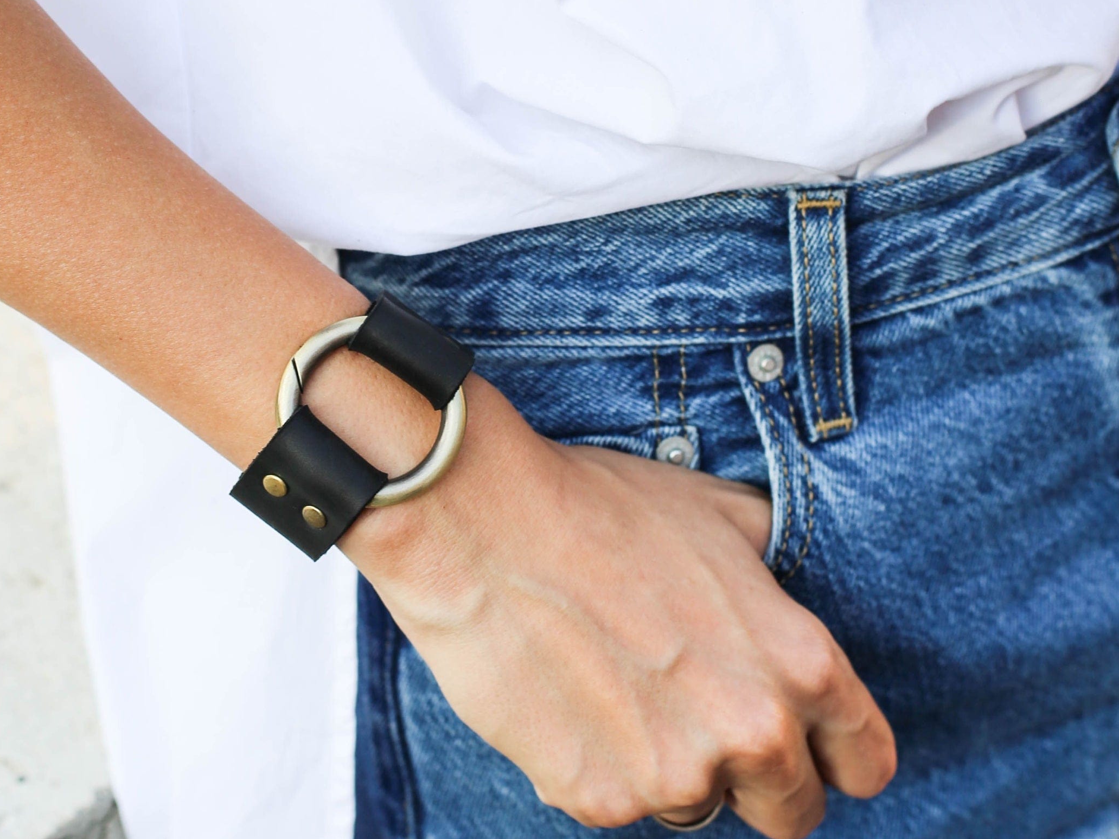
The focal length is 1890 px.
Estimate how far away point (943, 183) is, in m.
0.465
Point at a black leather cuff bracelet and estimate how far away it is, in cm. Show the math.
Location: (329, 466)
Edge pixels: (275, 529), (436, 327)
Size in pixels = √((436 − 275)² + (529 − 327)²) = 258 px
True size ≈ 5.7 cm
Depth = focal length × true size ÷ size in pixels = 1890 × 5.7 ÷ 258 = 41.8 cm
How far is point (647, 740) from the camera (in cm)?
43.4
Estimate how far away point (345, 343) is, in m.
0.421
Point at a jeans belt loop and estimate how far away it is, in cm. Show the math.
Location: (822, 310)
Edge pixels: (816, 189), (829, 440)
Size in pixels = √((829 − 816)² + (440 − 189)²) = 251 px
True size ≈ 6.1 cm
Depth = focal length × true size ÷ size in pixels = 1890 × 6.1 ÷ 251 = 45.9 cm
